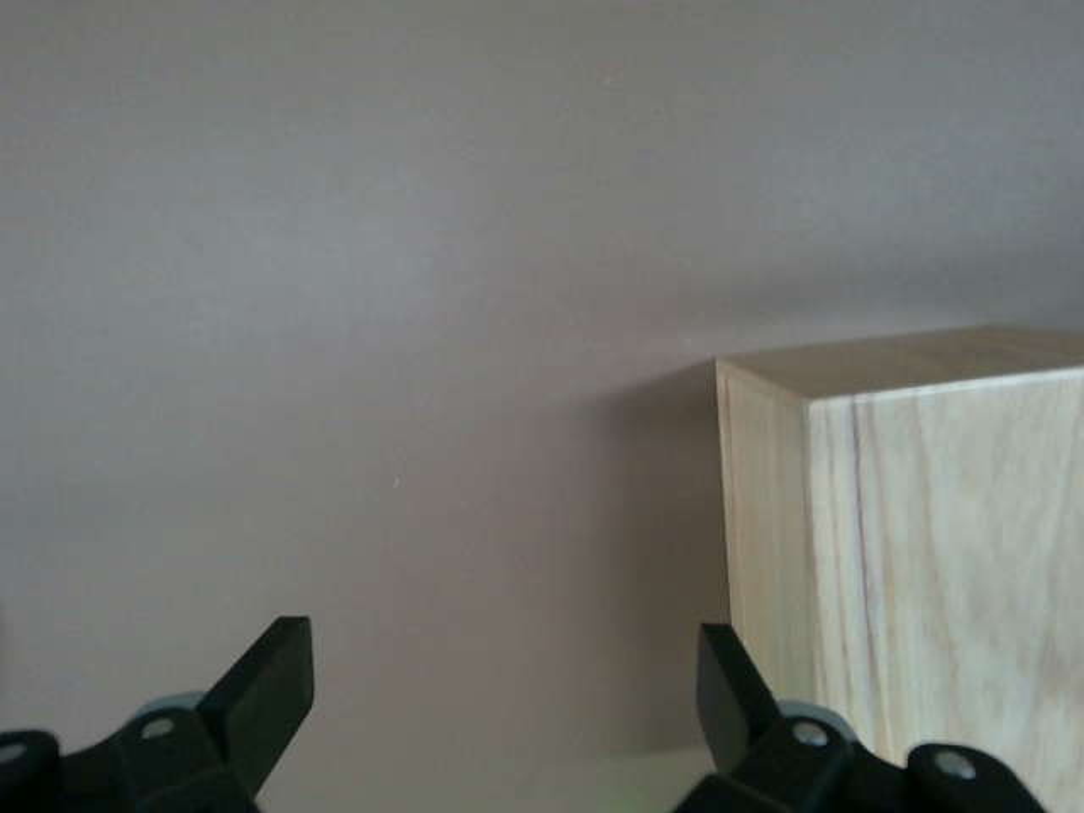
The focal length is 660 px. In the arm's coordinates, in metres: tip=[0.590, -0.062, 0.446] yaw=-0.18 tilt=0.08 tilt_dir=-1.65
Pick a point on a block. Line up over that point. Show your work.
Block: at (905, 470)
Spot straight below the gripper: (532, 400)
Gap right in the image ≈ 0.236 m
Gap up in the image ≈ -0.019 m
Image right, in the arm's axes = (cos(yaw), sin(yaw)) = (cos(-0.18), sin(-0.18)) = (0.984, -0.179)
Image up, in the arm's axes = (-sin(yaw), cos(yaw)) = (0.179, 0.984)
Move = gap right × image right + gap up × image up = 0.236 × (0.984, -0.179) + (-0.019) × (0.179, 0.984) = (0.229, -0.061) m
Target = tip + move = (0.590, -0.062) + (0.229, -0.061) = (0.819, -0.123) m
Length of the move = √(0.229² + (-0.061)²) = 0.237 m
Lined up before the move (within 0.02 m)? 0.237 ≥ 0.02, so no
